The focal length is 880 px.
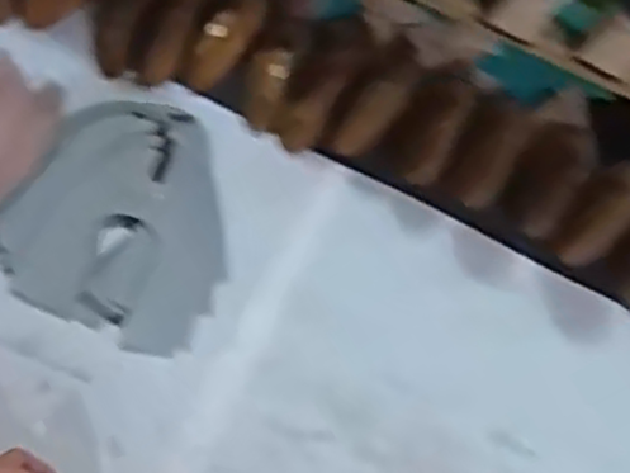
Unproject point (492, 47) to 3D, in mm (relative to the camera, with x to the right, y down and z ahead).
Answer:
(209, -236, 1205)

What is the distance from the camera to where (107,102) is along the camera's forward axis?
0.820 meters

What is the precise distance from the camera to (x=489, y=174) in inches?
36.19

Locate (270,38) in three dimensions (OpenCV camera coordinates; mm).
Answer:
(-50, -211, 964)

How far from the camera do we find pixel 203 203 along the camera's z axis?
79.5 cm

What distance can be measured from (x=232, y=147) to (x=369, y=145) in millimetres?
133

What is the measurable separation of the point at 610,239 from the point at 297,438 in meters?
0.350

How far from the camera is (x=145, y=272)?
0.784 meters

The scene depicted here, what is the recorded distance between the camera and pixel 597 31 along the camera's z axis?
2.944 feet

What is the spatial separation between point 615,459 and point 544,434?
2.29 inches

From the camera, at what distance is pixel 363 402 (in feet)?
2.636

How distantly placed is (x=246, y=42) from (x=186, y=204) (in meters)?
0.224

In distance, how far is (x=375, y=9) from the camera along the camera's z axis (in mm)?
1199

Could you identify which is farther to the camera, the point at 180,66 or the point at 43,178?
the point at 180,66

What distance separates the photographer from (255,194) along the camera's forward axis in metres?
0.874

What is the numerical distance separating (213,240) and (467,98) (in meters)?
0.296

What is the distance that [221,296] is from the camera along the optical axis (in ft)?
2.645

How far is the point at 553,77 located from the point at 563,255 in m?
0.337

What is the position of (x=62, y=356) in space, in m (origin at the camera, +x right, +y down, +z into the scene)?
(-0.217, 0.105, 0.746)
